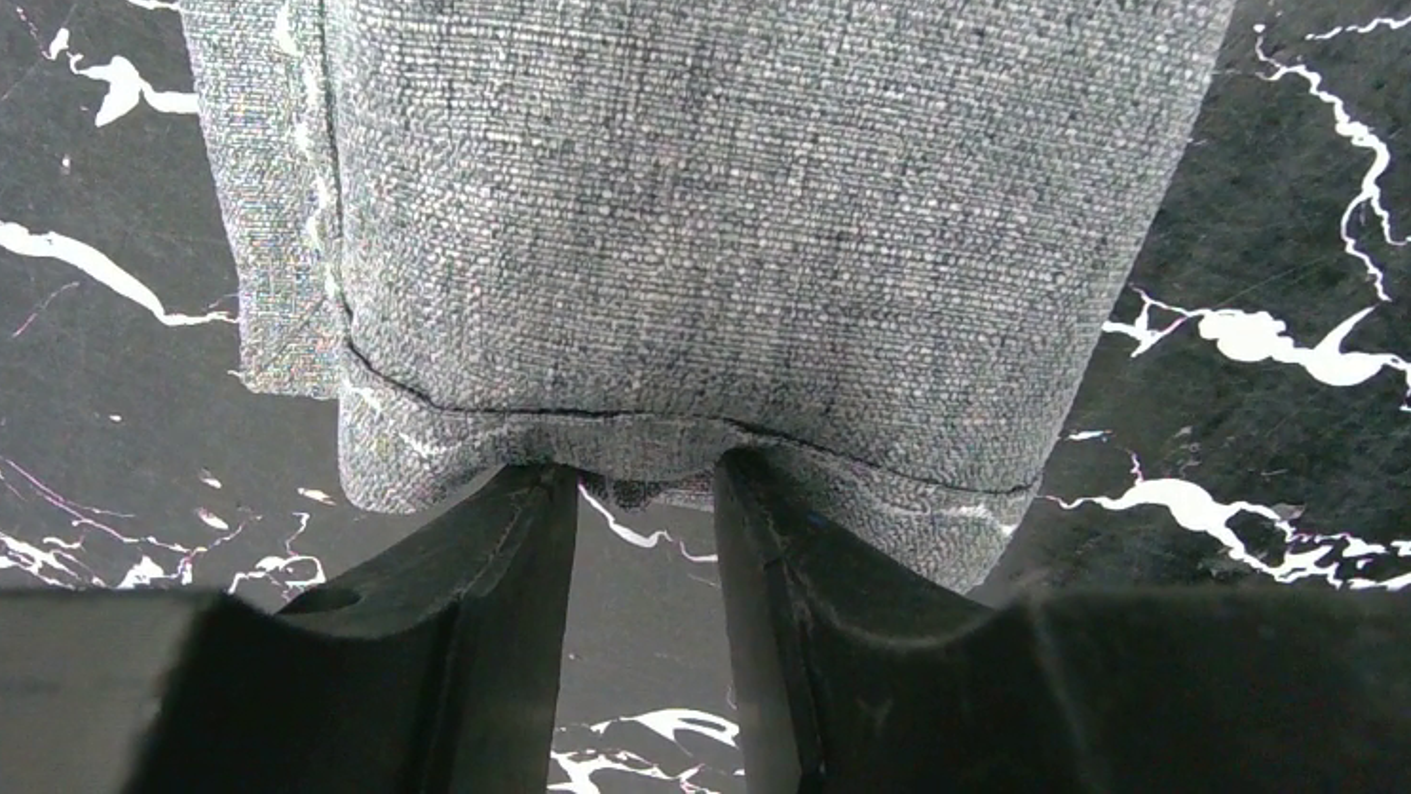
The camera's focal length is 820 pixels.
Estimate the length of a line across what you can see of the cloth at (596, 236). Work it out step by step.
Physical span ≈ 14.0 cm
Edge pixels: (230, 236), (1142, 236)
Span in pixels = 1142 − 230 = 912 px
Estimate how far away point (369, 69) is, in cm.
9.8
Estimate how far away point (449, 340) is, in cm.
10.9
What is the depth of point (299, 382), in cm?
15.4
